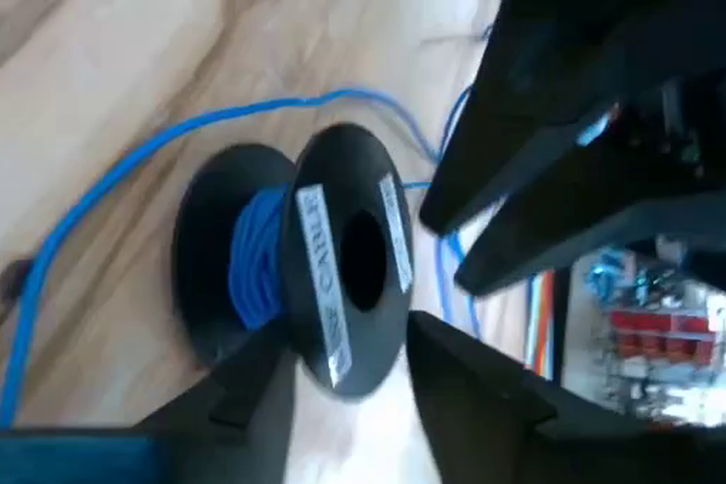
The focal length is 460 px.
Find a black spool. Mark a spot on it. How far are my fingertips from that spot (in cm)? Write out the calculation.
Where the fingertips would meet: at (349, 330), depth ≈ 10.9 cm
Black spool: at (348, 256), depth ≈ 11.0 cm
Forward = object depth - fingertip depth = 11.0 - 10.9 = 0.1 cm
Right of the fingertips ≈ 0.0 cm
Down from the fingertips ≈ -1.7 cm
Total distance = sqrt(forward^2 + right^2 + down^2) = sqrt(0.1^2 + 0.0^2 + (-1.7)^2) = 1.7 cm
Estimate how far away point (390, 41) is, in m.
0.202
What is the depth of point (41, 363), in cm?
8.6
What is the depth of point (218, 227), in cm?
11.7
